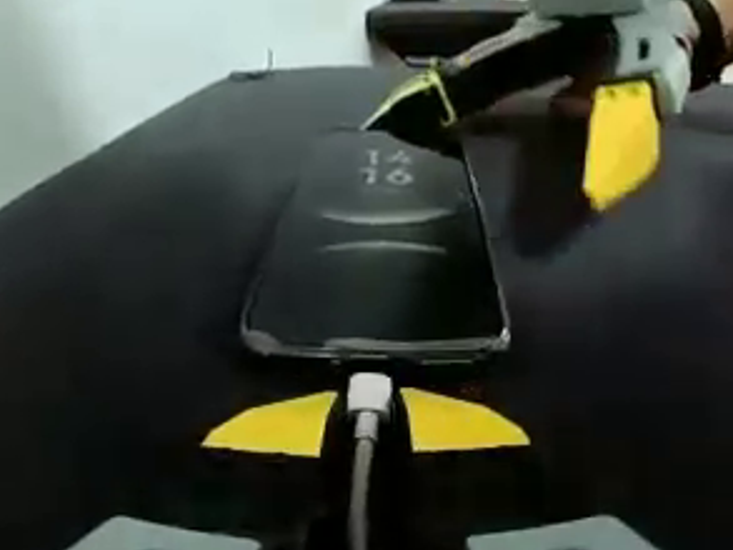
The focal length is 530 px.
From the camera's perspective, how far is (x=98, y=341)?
0.151 metres

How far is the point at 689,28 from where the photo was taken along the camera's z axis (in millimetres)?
213

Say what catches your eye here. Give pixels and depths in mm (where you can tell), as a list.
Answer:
- white cable plug (369, 396)
- black phone (379, 248): 180 mm

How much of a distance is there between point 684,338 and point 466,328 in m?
0.067

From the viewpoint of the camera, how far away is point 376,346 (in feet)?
0.461

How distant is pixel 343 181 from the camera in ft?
0.727

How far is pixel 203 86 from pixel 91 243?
24.8cm

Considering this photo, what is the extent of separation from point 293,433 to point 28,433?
0.079m

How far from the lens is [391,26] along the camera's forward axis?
0.881 metres

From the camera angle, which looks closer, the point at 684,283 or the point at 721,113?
the point at 684,283

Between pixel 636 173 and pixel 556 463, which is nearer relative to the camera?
pixel 556 463

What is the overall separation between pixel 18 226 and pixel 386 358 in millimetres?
192

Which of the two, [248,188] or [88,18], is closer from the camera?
[248,188]

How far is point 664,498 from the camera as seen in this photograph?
0.097 m

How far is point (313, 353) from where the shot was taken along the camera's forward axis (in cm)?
13.9

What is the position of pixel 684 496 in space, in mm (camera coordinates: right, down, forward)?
(69, 54, 96)

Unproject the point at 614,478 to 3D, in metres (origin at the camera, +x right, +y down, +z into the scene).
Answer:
(0.054, 0.049, 0.104)

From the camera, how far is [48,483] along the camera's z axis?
0.105m
